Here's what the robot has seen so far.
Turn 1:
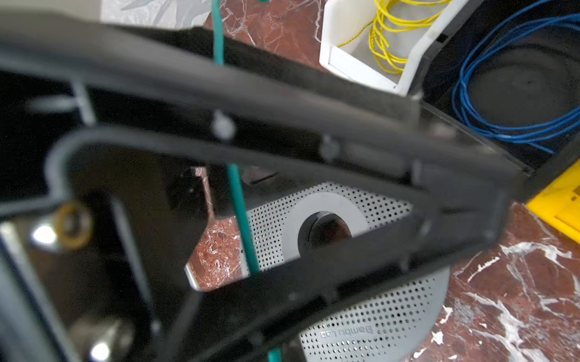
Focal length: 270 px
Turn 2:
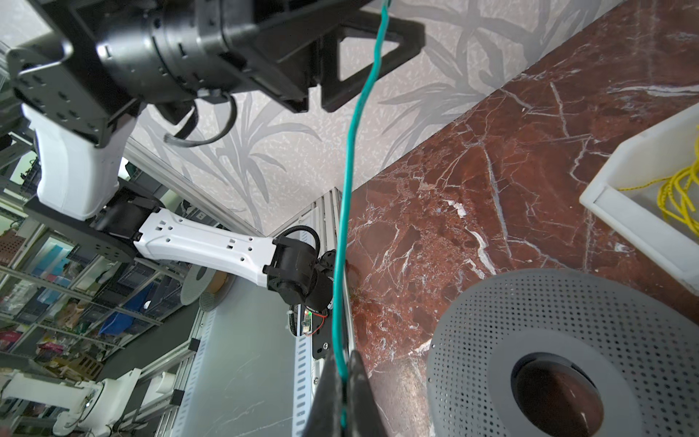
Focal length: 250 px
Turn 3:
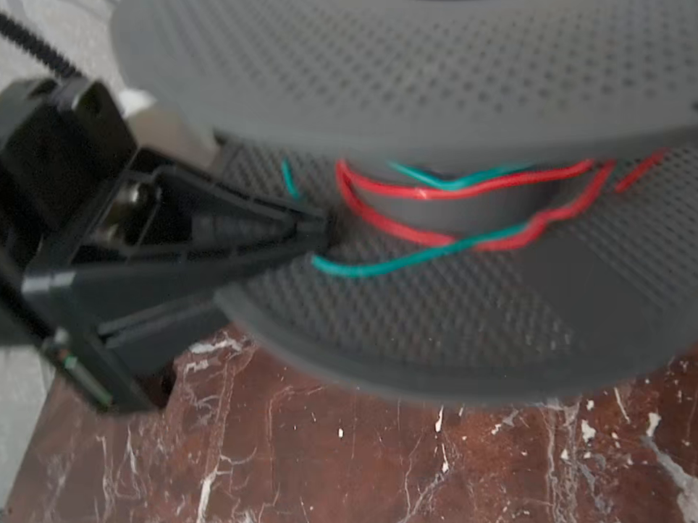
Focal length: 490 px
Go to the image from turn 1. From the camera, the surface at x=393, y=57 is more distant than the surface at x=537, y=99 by 6.0 cm.
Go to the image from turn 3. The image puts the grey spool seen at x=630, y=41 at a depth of 9.8 cm.
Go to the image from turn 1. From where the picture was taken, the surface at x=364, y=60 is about 33.7 cm away.
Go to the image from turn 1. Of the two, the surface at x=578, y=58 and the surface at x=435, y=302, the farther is the surface at x=578, y=58.
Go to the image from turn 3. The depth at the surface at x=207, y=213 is 17.9 cm.
